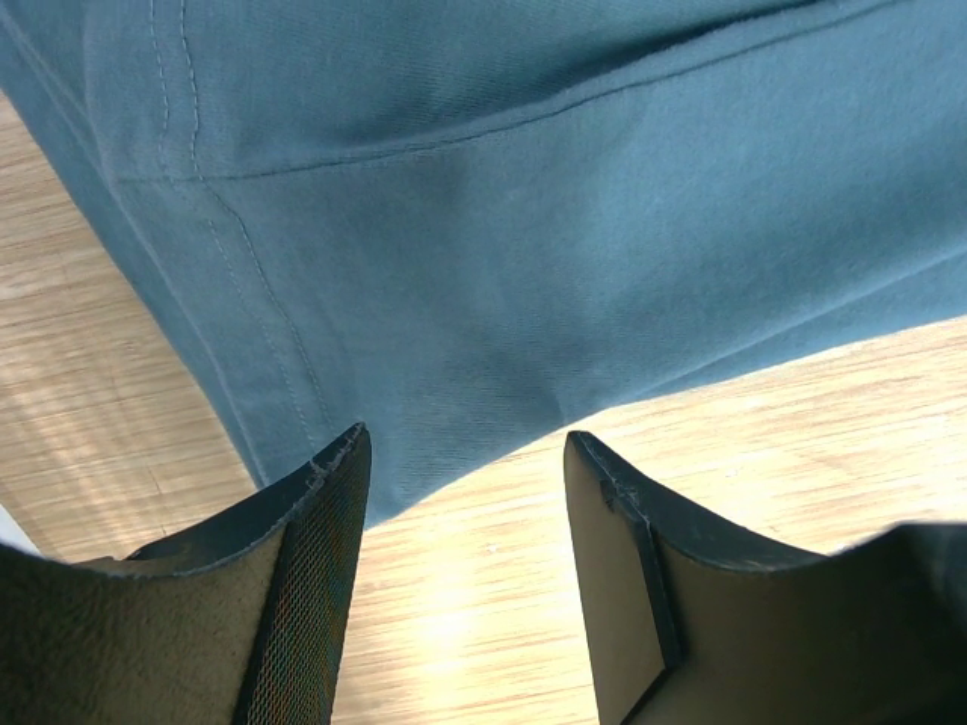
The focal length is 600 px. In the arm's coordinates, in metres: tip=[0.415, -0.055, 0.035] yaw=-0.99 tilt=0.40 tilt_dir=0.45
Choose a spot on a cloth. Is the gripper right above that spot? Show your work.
Cloth: at (455, 225)
Where the gripper would land: (471, 435)
Offset right in the image ≈ -0.003 m
Offset up in the image ≈ 0.054 m
Image right, in the arm's axes = (cos(yaw), sin(yaw)) = (cos(-0.99), sin(-0.99)) = (0.549, -0.836)
Image up, in the arm's axes = (-sin(yaw), cos(yaw)) = (0.836, 0.549)
Move = offset right × image right + offset up × image up = -0.003 × (0.549, -0.836) + 0.054 × (0.836, 0.549) = (0.043, 0.032) m
Goal = tip + move = (0.415, -0.055) + (0.043, 0.032) = (0.458, -0.023) m
Distance to move = √(0.043² + 0.032²) = 0.054 m
Lined up (within 0.02 m)? 0.054 ≥ 0.02, so no
